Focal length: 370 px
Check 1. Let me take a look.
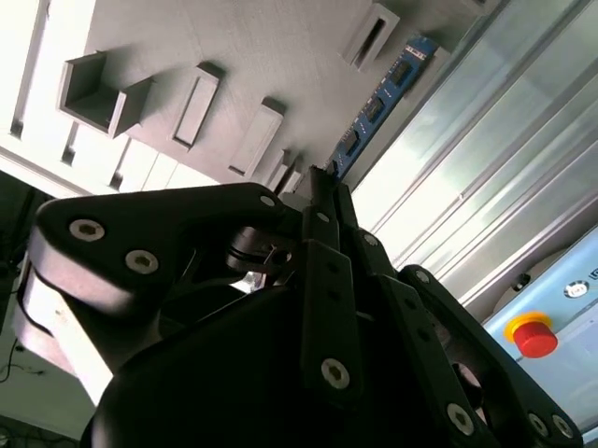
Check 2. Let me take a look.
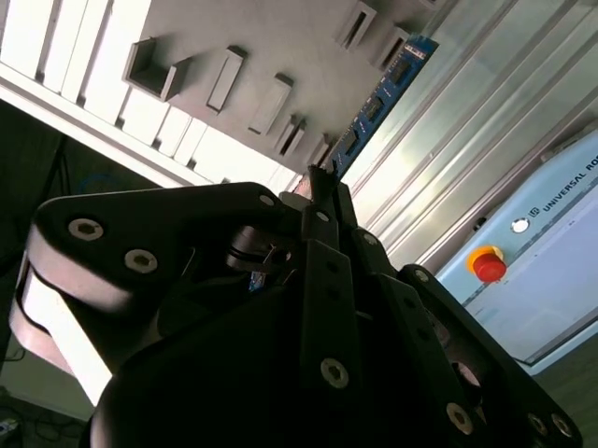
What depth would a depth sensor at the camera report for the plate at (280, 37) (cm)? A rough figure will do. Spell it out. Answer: Thirty-one centimetres.
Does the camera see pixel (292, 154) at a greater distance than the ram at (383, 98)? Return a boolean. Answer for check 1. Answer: True
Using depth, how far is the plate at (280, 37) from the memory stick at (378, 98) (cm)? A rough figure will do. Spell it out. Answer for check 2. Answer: Nineteen centimetres.
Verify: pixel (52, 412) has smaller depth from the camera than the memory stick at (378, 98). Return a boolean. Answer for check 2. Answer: False
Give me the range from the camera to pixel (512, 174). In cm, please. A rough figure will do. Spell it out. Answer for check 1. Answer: Twenty-eight centimetres.
